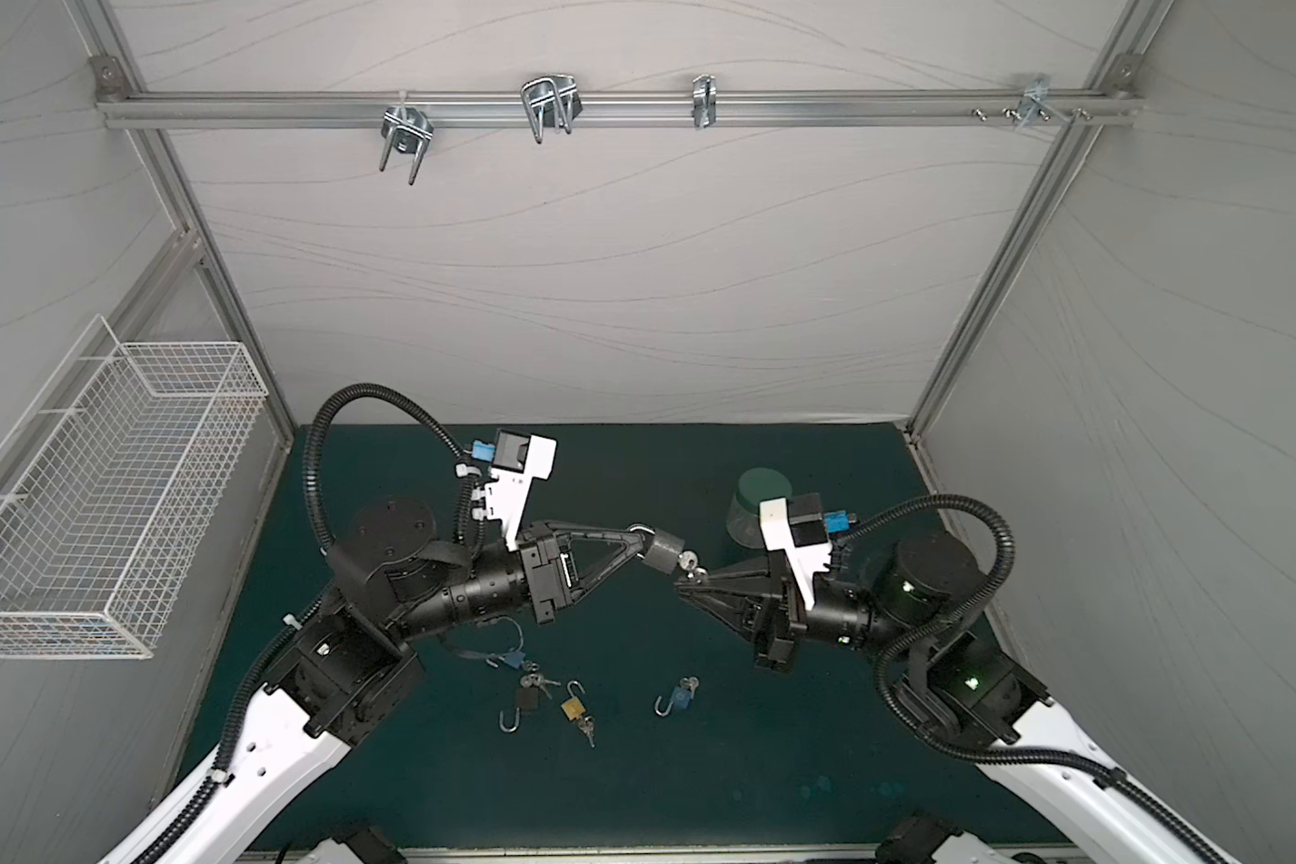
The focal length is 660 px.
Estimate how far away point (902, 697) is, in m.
0.518
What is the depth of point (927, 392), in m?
1.214
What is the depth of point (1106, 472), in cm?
84.1
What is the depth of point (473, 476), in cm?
51.9
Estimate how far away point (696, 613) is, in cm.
58.6
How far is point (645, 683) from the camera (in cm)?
91.8
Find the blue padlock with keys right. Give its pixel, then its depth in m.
(682, 695), 0.903 m
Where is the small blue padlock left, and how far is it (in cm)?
(514, 659), 94.0 cm
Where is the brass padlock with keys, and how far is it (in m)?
(573, 710), 0.892 m
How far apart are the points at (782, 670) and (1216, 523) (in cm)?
53.4
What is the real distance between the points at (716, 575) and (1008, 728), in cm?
23.6
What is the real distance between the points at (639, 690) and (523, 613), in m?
0.439
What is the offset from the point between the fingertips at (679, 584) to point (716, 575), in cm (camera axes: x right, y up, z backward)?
3.0, 1.0, 1.4
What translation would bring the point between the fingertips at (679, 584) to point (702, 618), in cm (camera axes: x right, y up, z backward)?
2.0, -2.9, 0.4
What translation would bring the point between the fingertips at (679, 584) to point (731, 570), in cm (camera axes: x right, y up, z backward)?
4.3, 1.5, 1.5
